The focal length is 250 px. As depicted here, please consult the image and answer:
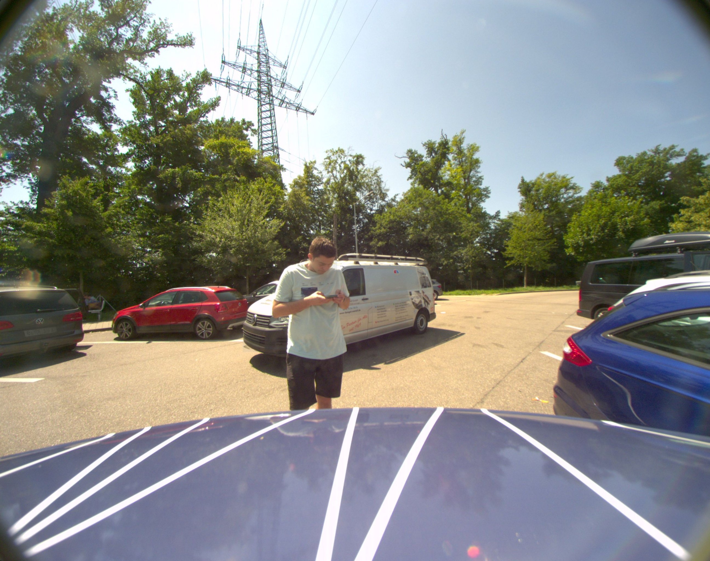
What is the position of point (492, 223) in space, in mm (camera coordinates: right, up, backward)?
(20753, 9058, -38105)

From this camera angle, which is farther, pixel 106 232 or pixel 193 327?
pixel 106 232

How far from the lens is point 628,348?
4.97 ft

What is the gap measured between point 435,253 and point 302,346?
88.1 ft

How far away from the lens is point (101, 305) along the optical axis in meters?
10.6

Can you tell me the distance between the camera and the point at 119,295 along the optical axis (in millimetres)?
18341

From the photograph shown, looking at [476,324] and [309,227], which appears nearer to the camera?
[476,324]

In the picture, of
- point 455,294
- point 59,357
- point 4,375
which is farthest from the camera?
point 455,294

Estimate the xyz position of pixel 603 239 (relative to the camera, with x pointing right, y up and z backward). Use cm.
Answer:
(2373, 416, -2396)

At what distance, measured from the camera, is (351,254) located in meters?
28.7

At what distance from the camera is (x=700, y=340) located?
1.27 meters

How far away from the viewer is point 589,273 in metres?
6.88

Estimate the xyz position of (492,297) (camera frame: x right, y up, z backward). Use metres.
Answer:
(10.50, -1.10, -19.27)

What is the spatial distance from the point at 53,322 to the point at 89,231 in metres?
9.73

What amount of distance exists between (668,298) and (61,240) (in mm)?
19077

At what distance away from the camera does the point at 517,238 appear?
26839mm

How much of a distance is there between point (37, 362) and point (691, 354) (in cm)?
1026

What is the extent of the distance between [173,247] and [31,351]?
18.7 metres

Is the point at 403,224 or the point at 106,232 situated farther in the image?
the point at 403,224

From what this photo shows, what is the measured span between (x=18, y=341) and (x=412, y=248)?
87.9 ft

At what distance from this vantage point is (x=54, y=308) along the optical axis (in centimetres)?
554

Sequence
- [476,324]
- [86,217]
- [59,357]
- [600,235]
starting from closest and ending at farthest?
[59,357] → [476,324] → [86,217] → [600,235]

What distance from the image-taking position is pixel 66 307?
5.74 metres
